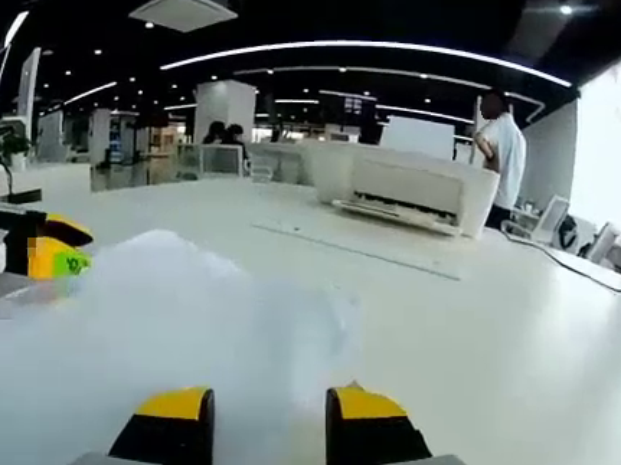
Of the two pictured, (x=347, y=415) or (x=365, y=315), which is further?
(x=365, y=315)

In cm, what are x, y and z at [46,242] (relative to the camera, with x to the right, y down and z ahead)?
(-18.1, 0.4, 15.2)

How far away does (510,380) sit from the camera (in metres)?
0.15

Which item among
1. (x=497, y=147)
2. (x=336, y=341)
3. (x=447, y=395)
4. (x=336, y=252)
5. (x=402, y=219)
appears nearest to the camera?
(x=447, y=395)

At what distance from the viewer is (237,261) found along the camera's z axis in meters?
0.29

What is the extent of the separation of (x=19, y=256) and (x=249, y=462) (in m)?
0.19

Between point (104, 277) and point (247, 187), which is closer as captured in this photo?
point (104, 277)

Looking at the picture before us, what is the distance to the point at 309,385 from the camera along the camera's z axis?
137 millimetres

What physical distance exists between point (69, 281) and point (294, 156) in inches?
37.40

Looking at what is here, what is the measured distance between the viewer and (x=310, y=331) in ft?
0.61

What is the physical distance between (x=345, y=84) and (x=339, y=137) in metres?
2.85

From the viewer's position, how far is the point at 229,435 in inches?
3.86

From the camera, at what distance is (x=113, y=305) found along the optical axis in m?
0.17

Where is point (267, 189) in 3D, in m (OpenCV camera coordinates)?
(-0.121, -0.124, 0.854)

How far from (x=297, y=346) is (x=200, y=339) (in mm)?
57

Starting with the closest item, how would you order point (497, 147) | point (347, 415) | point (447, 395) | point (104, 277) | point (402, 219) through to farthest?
1. point (347, 415)
2. point (447, 395)
3. point (104, 277)
4. point (402, 219)
5. point (497, 147)

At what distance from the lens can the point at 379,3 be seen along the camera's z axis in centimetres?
268.0

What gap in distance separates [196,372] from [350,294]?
15.1 centimetres

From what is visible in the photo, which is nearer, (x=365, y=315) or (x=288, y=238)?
(x=365, y=315)

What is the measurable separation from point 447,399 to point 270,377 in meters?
0.10

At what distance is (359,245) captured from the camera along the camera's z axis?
0.40 m

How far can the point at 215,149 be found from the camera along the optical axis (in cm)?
280.9

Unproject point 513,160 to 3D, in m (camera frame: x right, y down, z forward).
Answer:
(1.609, -0.581, 1.948)
